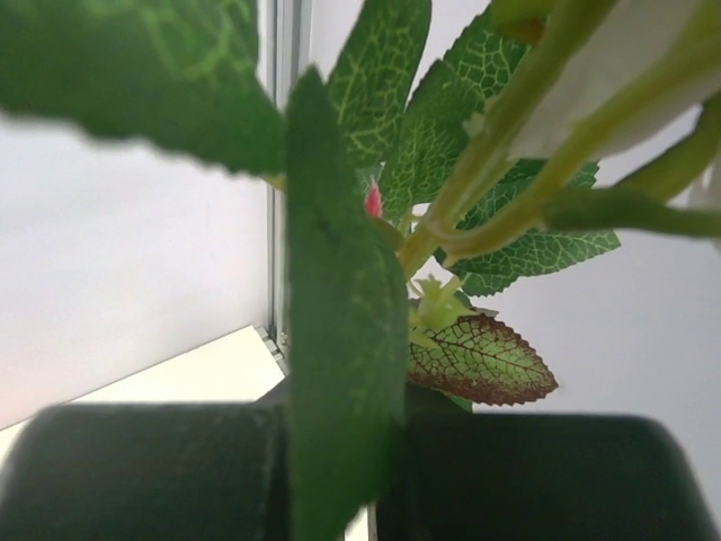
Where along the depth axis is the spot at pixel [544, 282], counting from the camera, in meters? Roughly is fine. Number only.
0.29
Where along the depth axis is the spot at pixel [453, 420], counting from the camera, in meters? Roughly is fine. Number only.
0.03
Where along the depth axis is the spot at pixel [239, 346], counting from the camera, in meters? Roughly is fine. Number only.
0.68
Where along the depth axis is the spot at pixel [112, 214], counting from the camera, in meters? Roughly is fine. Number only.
0.45
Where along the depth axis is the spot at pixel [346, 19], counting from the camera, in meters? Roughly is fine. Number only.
0.38
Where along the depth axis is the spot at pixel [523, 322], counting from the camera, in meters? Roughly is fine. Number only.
0.32
